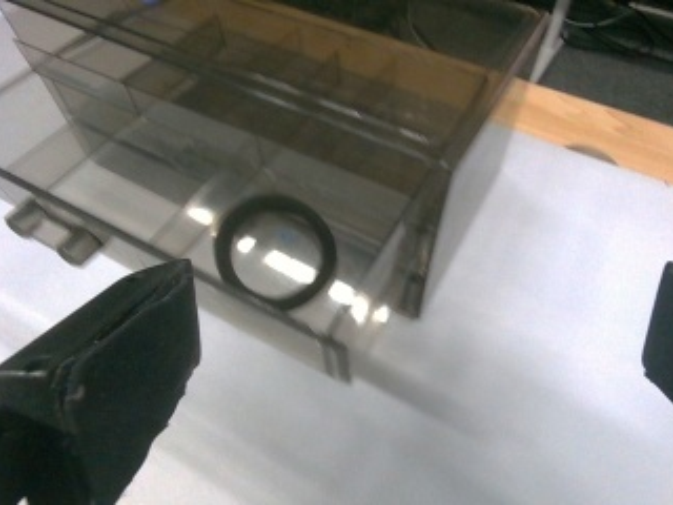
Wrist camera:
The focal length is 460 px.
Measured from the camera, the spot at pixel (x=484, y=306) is 9.4 inches away.
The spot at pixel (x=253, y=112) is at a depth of 7.4 inches.
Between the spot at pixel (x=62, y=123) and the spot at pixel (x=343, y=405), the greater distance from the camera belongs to the spot at pixel (x=62, y=123).
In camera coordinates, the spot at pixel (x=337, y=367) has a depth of 5.2 inches.
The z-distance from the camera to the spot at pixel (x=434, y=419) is 8.1 inches.
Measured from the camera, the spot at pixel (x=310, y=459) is 7.8 inches away.
